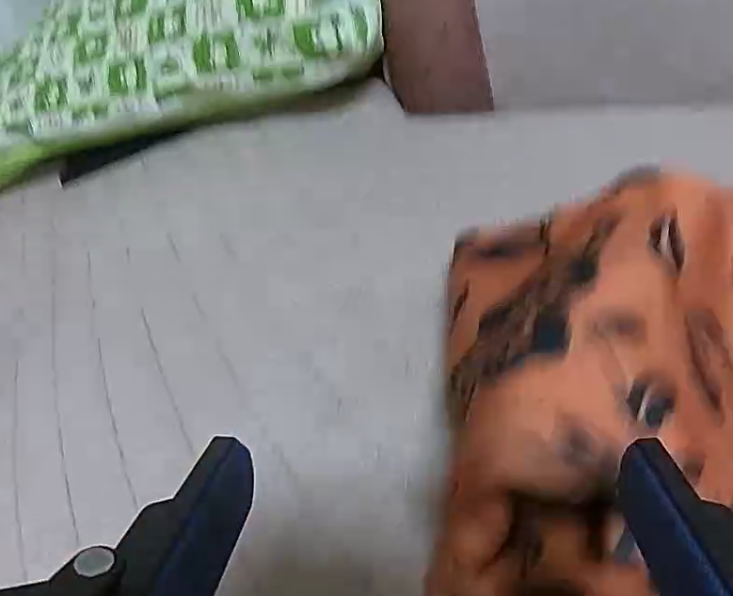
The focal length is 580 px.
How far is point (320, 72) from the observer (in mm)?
488

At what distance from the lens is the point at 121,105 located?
51.1 centimetres

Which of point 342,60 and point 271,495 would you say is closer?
point 271,495

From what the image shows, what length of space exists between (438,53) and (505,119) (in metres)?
0.08

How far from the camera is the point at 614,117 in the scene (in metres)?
0.43

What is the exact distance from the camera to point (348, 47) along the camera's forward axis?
0.48 meters

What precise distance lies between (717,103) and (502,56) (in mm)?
191

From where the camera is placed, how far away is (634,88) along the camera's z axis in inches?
16.72

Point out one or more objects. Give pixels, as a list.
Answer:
- sofa seat (105,322)

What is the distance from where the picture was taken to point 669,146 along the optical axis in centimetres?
39.0

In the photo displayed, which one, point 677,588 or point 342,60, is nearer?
point 677,588

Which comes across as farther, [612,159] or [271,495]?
[612,159]

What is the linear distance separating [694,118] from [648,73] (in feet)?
0.18

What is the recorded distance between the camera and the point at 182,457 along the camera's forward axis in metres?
0.27

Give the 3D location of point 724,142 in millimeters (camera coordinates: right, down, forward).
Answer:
(280, -124, 382)

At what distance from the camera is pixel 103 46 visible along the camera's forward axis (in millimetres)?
501

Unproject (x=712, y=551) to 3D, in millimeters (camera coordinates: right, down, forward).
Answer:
(51, 39, 69)
